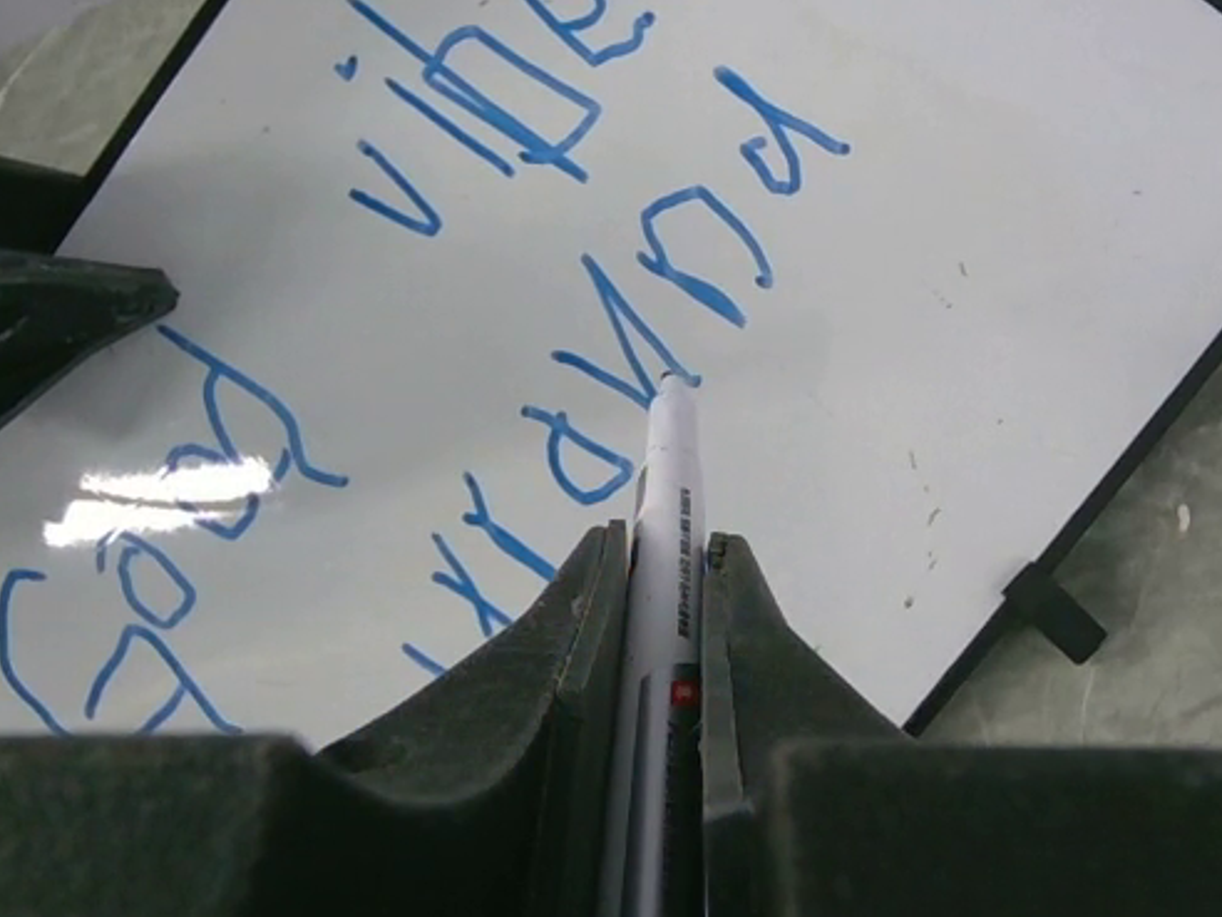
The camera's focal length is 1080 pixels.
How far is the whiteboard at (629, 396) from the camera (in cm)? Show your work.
Actual size ≈ 28.7 cm
Edges: (171, 83), (975, 633)
Apparent size = √((975 - 171)² + (633 - 83)²) = 974 px
Depth = focal length × actual size / apparent size = 1080 × 28.7 / 974 = 31.8 cm
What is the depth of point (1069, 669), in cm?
33.2
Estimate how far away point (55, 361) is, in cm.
30.0
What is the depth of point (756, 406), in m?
0.32
